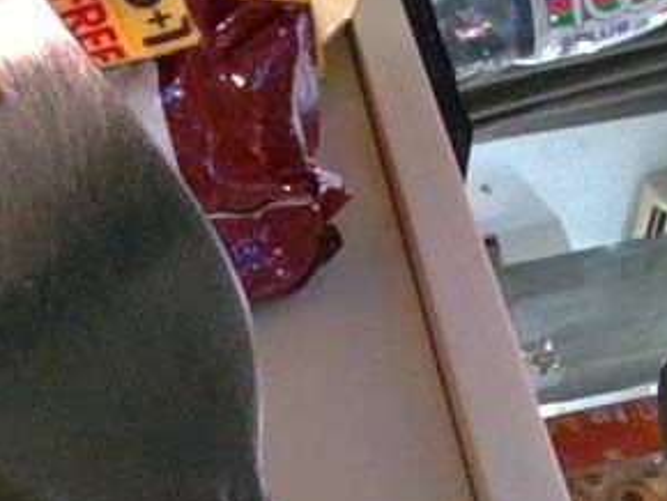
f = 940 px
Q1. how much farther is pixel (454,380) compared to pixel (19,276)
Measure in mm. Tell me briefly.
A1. by 398 mm

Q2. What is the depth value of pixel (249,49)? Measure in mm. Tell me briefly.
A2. That's 426 mm.

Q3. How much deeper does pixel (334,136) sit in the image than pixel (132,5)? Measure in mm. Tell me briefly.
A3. It's 219 mm farther away.

